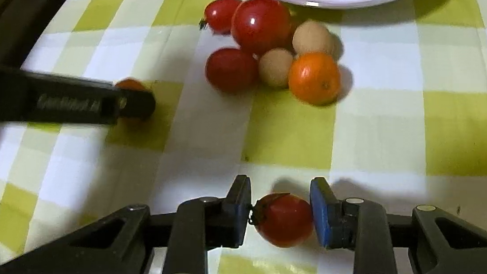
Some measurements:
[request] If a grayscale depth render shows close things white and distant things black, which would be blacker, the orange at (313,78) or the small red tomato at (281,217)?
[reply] the orange
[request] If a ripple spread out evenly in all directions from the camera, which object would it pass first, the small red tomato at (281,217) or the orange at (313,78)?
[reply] the small red tomato
